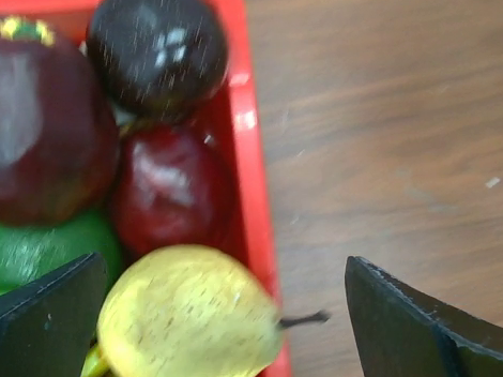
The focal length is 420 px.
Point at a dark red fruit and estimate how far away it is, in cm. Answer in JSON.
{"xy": [24, 132], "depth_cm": 15.2}
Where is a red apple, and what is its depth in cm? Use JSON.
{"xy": [173, 191], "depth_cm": 21.0}
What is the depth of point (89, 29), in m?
0.18
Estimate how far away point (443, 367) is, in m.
0.08
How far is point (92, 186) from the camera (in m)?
0.18
